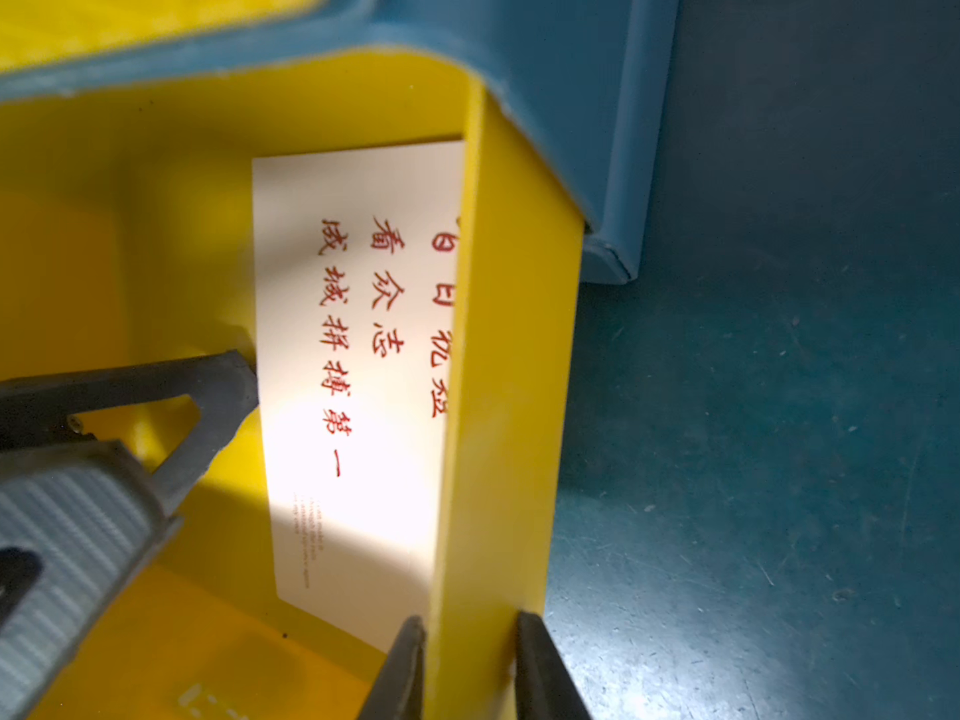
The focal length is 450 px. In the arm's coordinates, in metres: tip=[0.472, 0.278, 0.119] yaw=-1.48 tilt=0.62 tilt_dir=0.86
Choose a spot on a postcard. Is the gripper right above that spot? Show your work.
Postcard: pixel (355, 385)
Going straight down, the gripper lands at: (570, 514)
Gap right in the image: about -0.046 m
Gap up in the image: about 0.051 m
Image right, in the arm's axes = (cos(yaw), sin(yaw)) = (cos(-1.48), sin(-1.48)) = (0.091, -0.996)
Image up, in the arm's axes = (-sin(yaw), cos(yaw)) = (0.996, 0.091)
Move = gap right * image right + gap up * image up = -0.046 * (0.091, -0.996) + 0.051 * (0.996, 0.091) = (0.047, 0.050) m
New position = tip + move = (0.472, 0.278) + (0.047, 0.050) = (0.519, 0.328) m
Length of the move = sqrt(0.047^2 + 0.050^2) = 0.069 m
Lined up (within 0.02 m)? 0.069 >= 0.02, so no
